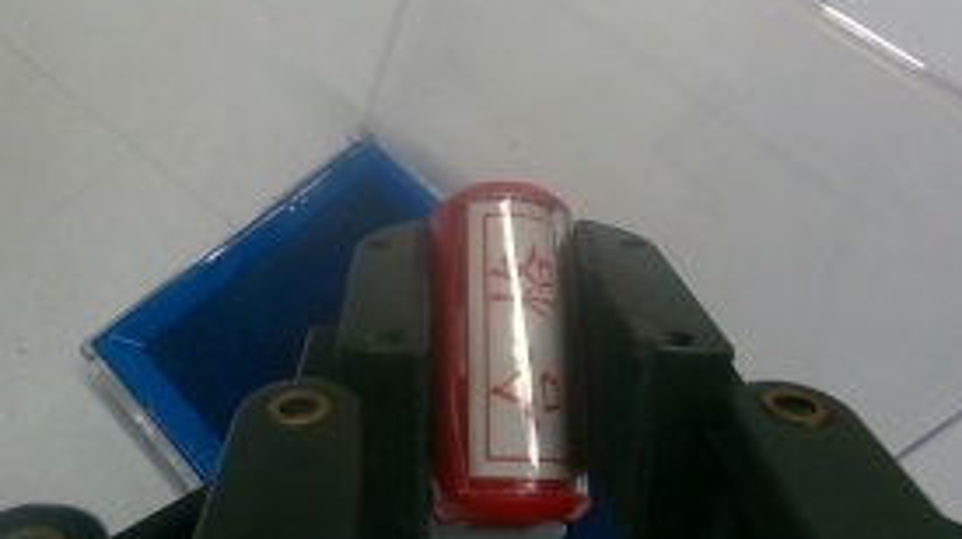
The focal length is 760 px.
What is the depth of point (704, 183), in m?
0.21
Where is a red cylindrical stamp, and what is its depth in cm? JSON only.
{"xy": [508, 470], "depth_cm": 8.6}
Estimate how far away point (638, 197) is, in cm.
21.1
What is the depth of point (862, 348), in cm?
19.3
